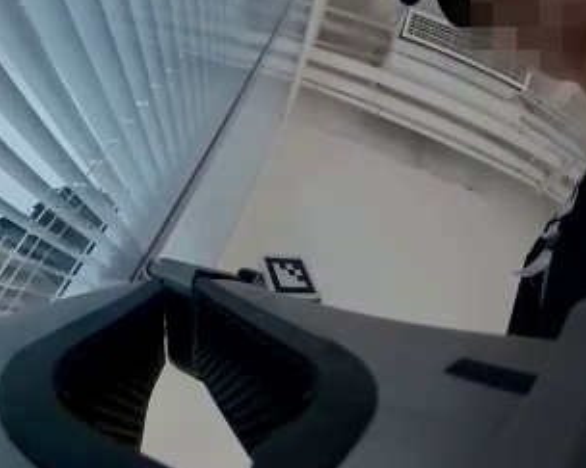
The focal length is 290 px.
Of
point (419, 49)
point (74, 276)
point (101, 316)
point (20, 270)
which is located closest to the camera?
point (101, 316)

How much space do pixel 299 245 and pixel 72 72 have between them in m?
1.366

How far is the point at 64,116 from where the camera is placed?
0.385ft

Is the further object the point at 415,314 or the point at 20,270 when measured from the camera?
the point at 415,314

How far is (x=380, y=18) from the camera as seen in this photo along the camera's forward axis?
5.101ft

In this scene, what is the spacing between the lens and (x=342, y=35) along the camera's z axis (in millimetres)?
1625

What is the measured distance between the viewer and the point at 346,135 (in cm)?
171.3

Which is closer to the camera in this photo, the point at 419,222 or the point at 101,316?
the point at 101,316

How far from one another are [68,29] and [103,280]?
24.6 cm

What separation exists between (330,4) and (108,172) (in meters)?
1.939

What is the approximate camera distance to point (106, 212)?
0.212 metres

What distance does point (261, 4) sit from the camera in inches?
13.66

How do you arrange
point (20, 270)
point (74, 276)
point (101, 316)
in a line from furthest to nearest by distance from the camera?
point (74, 276) → point (20, 270) → point (101, 316)

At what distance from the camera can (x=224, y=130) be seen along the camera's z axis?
0.427 m

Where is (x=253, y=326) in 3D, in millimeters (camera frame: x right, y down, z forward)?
(-10, 26, 86)

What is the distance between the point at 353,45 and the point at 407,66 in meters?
0.400

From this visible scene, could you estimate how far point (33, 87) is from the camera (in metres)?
0.087

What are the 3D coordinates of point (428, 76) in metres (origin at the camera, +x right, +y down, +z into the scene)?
(0.811, -0.803, 1.513)

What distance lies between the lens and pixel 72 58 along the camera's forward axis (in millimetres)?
101

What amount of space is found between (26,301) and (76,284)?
0.190 ft

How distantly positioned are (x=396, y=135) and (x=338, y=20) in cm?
79.4

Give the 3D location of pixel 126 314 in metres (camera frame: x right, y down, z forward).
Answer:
(-0.048, 0.028, 0.081)

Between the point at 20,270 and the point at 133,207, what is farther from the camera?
the point at 133,207
